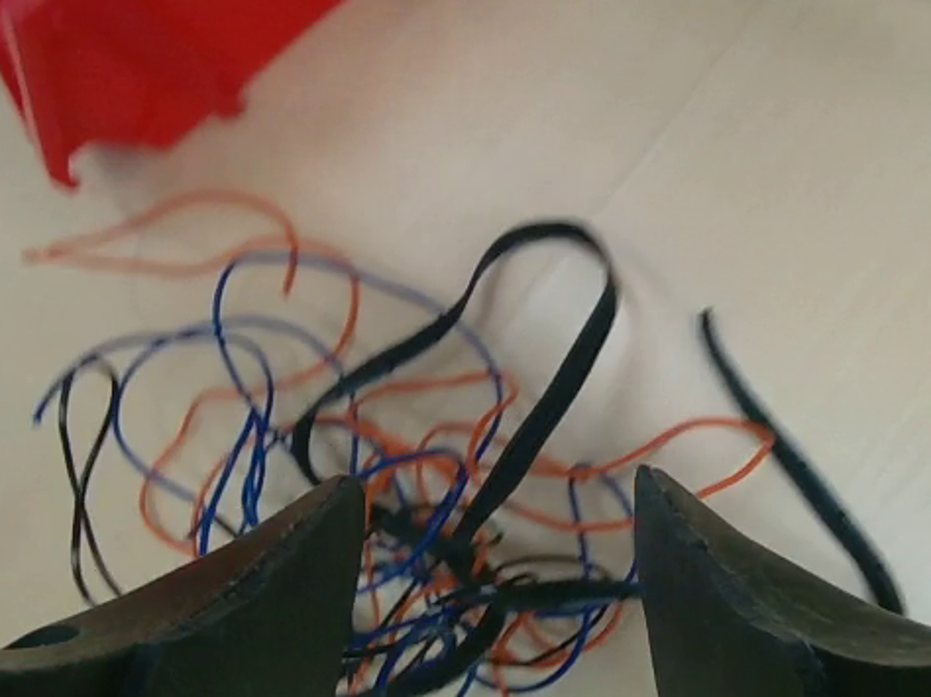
**Question:** Teleop check — nudging the hand 20 centimetres forward, would it still be short of the red bin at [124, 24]? (Y/N)
**Answer:** N

**Question:** How much left-right adjustment before the fingers are lined up with the red bin?
**Answer:** 10.5 centimetres left

